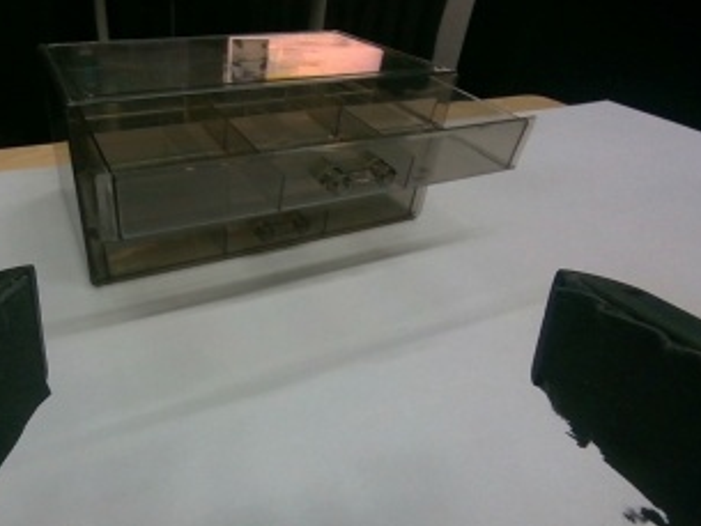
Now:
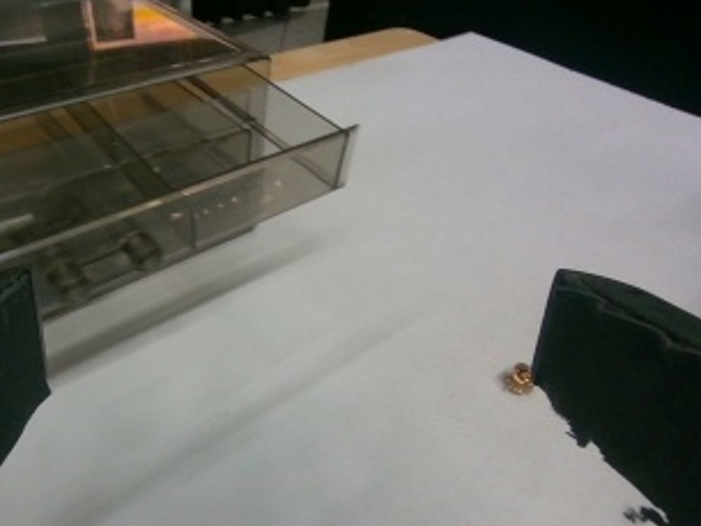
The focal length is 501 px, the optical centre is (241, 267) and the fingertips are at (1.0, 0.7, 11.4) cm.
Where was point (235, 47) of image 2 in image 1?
[425, 62]
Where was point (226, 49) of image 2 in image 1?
[417, 65]
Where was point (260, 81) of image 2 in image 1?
[445, 88]
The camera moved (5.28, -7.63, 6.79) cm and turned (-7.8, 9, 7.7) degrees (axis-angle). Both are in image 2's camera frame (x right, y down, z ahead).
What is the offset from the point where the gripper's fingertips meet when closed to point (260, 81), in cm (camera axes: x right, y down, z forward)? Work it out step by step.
Match in image 1: (445, 88)
Lens distortion: small
Corrected for the turn = (445, 88) rotated by (7.8, -9, -7.7) degrees = (338, -4)
Shift in y = -4 − 81 = -85 px
Pixels from centre = -4 − 267 = -271 px
Depth = (focal length × move down − pixels from centre × move ahead) / shift = (501 × (-7.63) − (-271) × 6.79) / (-85) = (-3822.63 − (-1840.09)) / (-85) = -1982.54 / (-85) = 23.3 cm
Right of the camera = (x − centre x) × depth / focal length = (260 − 241) × 23.3 / 501 = 0.9 cm
Down from the camera = (y − centre y) × depth / focal length = (81 − 267) × 23.3 / 501 = -8.7 cm
Offset = (right, down, depth) − fingertips = (0.9, -8.7, 23.3) − (1.0, 0.7, 11.4) = (-0.1, -9.4, 11.9) cm
Between the fingers? no
